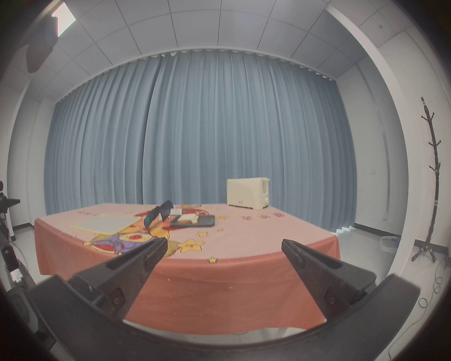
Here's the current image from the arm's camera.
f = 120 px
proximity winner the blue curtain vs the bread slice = The bread slice.
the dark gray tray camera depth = 42.4 centimeters.
